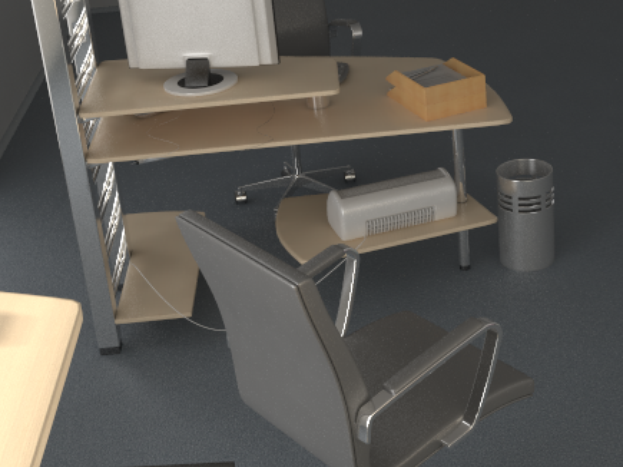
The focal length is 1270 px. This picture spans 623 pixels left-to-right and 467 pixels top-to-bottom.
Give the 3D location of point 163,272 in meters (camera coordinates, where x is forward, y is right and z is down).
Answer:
(4.68, -0.54, 0.14)

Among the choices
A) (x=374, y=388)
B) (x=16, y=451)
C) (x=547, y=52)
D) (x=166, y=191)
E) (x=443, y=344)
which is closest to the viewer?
(x=16, y=451)

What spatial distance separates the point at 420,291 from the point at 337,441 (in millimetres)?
1863

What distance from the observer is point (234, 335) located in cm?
307

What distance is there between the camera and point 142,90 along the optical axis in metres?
4.22

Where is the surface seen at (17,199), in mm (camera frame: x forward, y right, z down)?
(5791, -1318, -153)

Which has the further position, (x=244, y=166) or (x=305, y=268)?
(x=244, y=166)

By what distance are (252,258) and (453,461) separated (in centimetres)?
130

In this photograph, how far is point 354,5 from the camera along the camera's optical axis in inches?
322

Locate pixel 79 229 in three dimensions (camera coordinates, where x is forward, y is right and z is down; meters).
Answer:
(4.25, -0.77, -0.01)

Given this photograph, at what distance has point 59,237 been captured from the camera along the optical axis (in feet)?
17.7

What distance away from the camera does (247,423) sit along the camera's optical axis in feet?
13.1

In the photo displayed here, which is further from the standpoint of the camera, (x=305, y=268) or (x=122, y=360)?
(x=122, y=360)

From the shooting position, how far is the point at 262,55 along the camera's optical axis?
416 centimetres

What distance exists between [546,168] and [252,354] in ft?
6.57

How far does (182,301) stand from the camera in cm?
447

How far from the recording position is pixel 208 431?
398 cm

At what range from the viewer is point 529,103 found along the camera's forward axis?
6.26 metres

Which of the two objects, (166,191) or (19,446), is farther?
(166,191)

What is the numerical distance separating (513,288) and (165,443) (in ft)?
4.64

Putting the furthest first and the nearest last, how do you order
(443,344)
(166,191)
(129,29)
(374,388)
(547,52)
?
(547,52)
(166,191)
(129,29)
(374,388)
(443,344)

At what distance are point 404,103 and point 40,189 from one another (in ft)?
7.31

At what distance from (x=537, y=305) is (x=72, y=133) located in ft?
5.59
